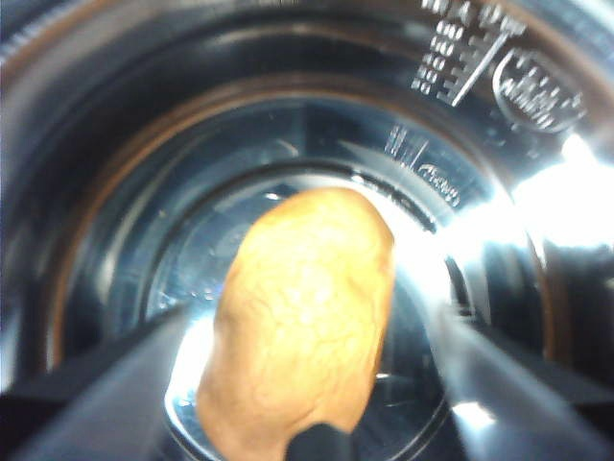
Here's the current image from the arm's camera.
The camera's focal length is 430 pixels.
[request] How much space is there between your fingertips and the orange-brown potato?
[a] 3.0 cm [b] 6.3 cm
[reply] [a] 3.0 cm
